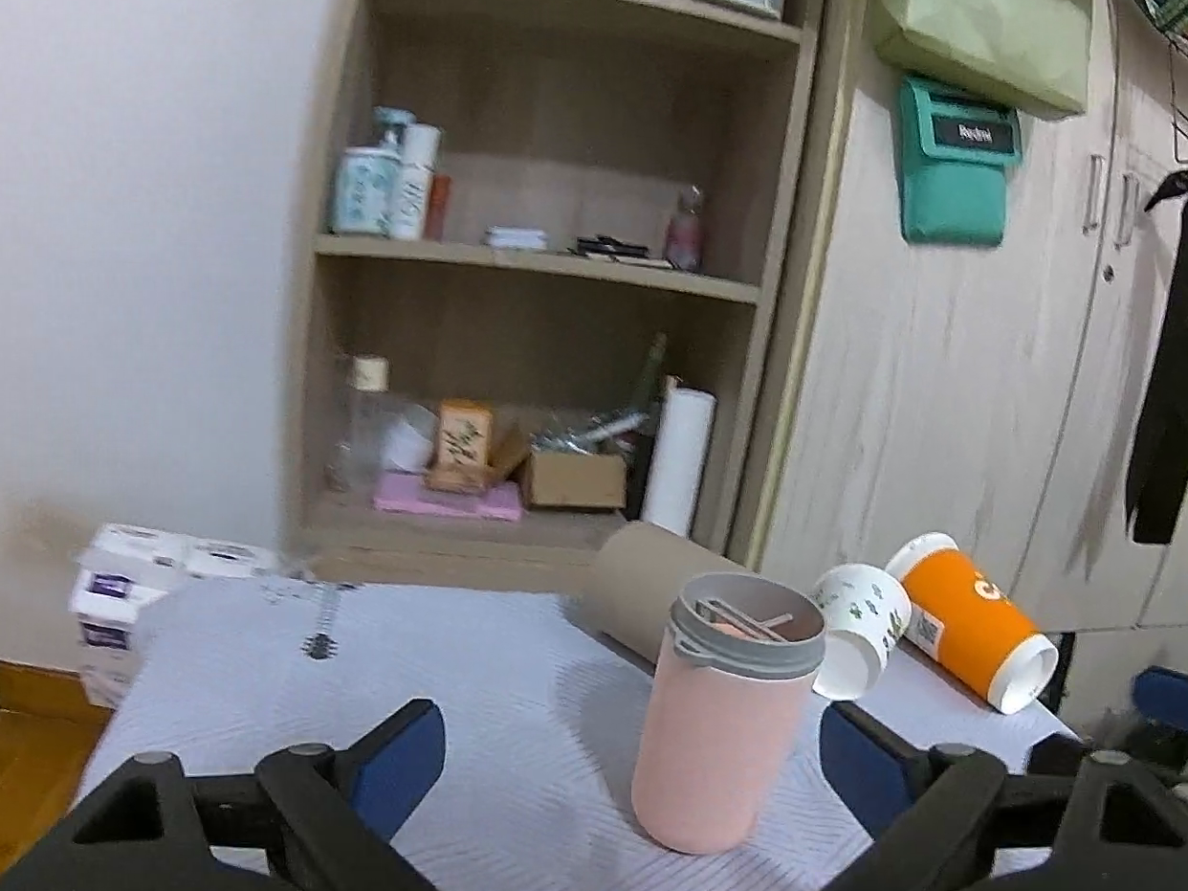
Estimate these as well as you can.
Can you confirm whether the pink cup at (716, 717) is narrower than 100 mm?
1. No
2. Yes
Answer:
2
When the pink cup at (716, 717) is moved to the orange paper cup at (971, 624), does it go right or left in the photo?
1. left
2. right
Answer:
2
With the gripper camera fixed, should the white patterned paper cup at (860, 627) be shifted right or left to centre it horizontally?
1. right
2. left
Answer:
2
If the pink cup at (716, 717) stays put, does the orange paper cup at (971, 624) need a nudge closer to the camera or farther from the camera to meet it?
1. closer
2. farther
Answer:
1
